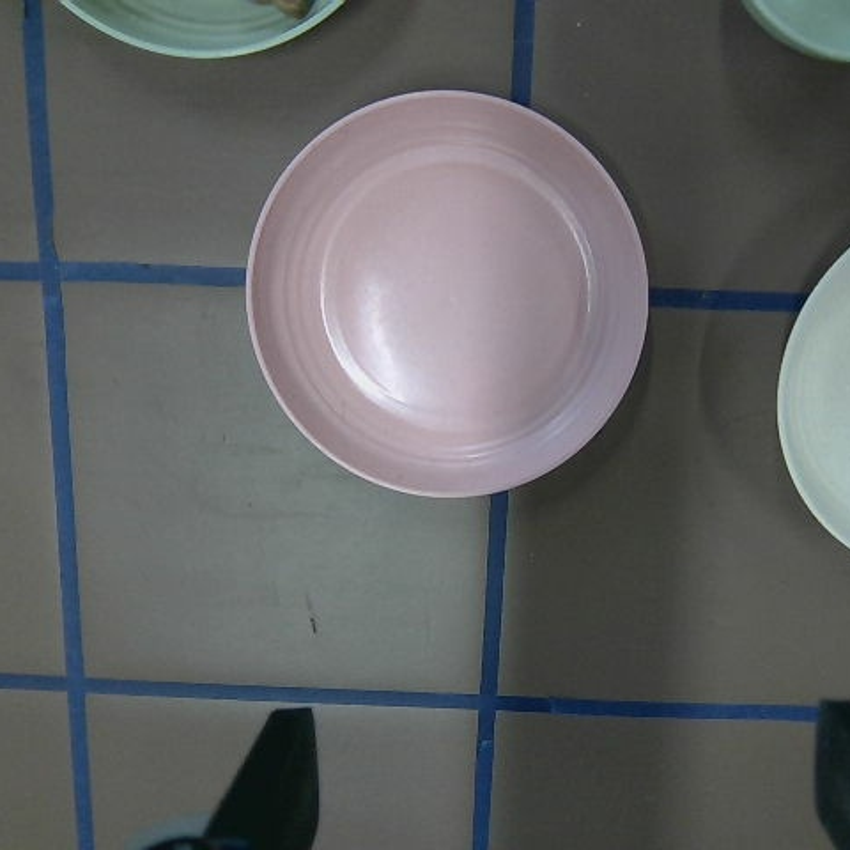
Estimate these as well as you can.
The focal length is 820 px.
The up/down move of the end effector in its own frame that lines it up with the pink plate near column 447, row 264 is 114 mm up.
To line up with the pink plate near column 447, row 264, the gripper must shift left.
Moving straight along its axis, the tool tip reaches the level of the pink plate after 284 mm.
